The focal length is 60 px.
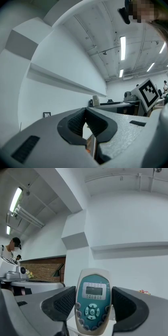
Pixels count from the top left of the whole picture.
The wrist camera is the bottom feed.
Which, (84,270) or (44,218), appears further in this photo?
(44,218)

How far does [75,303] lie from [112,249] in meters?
0.917

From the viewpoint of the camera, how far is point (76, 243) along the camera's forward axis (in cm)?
90.9

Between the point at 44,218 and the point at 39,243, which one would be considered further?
the point at 44,218

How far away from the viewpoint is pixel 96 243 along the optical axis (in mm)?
835

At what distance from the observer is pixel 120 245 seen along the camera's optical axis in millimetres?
713

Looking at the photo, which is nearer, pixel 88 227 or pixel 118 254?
pixel 118 254

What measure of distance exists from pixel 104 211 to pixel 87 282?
1284mm

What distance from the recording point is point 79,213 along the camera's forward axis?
0.987 m

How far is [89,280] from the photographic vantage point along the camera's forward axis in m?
0.087

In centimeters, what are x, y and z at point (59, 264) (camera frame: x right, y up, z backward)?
(-55.9, -26.9, -131.4)

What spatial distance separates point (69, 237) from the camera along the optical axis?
90.1 centimetres

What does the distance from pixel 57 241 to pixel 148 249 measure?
1.754 meters

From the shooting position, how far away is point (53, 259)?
1.469 m

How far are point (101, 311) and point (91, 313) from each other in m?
0.014

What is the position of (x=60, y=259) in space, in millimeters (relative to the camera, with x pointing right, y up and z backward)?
(-522, -164, -1331)

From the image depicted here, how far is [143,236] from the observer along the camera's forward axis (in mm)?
552
